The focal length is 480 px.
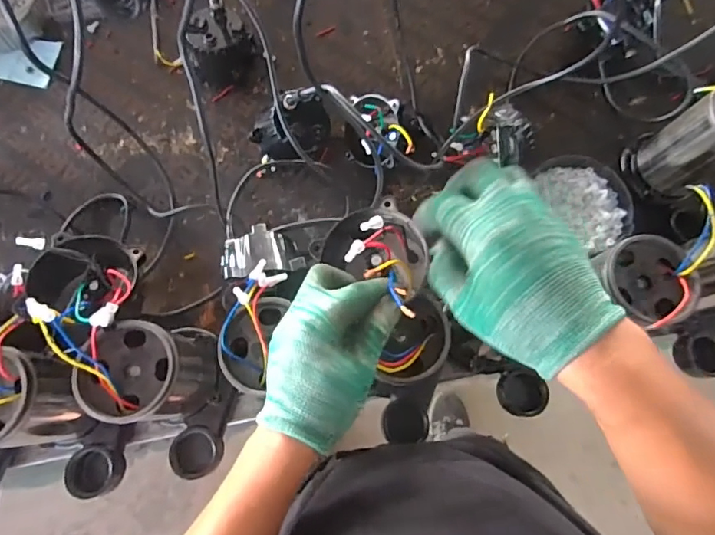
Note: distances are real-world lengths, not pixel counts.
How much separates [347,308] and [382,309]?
30 millimetres

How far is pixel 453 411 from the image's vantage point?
1298mm

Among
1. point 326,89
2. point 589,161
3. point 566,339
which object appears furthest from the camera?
point 589,161

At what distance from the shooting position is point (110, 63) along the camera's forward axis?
2.395 feet

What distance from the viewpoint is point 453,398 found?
1.303 meters

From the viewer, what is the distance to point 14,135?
0.691 meters

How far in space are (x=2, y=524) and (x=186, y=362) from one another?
1.134m

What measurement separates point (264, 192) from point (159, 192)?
0.487 feet

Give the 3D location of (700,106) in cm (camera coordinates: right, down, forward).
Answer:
(40.1, -19.0, 54.5)

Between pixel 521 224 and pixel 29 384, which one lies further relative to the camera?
pixel 29 384

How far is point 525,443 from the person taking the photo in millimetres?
1340

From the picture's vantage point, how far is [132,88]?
720mm

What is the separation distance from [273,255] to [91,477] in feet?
1.125

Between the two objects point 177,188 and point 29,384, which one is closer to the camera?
point 29,384

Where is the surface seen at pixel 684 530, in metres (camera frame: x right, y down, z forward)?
(0.200, 0.160, 0.302)

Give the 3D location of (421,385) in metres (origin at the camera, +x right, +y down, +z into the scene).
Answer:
(0.078, 0.142, 0.591)

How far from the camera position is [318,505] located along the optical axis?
1.299 ft

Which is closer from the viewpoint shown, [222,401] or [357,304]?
[357,304]

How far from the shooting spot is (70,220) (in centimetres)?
66.0

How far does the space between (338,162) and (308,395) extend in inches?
17.31

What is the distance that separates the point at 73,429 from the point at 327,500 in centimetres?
35.9

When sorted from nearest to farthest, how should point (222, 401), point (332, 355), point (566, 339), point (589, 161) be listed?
point (566, 339) < point (332, 355) < point (222, 401) < point (589, 161)

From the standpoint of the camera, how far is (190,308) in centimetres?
64.5
